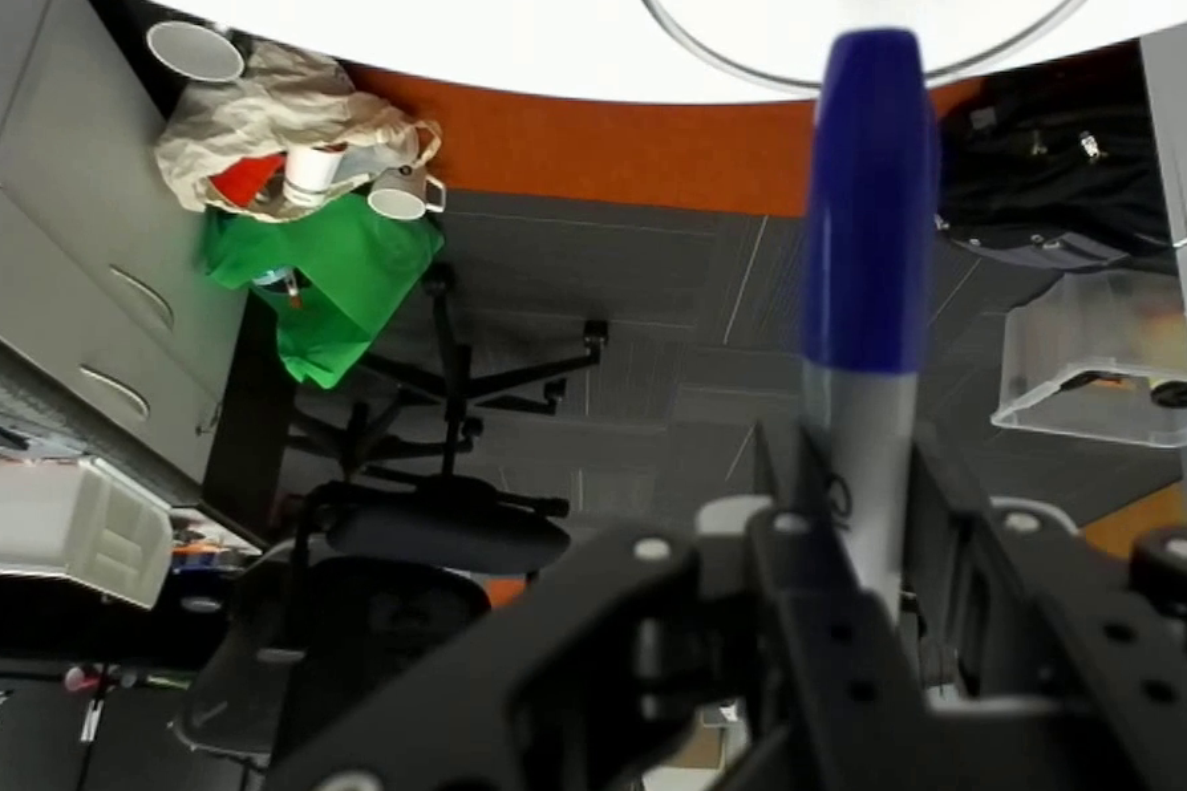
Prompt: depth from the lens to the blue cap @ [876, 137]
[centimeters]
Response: 13.3cm

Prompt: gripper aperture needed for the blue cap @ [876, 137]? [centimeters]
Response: 1.8cm

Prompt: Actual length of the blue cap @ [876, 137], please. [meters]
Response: 0.048m

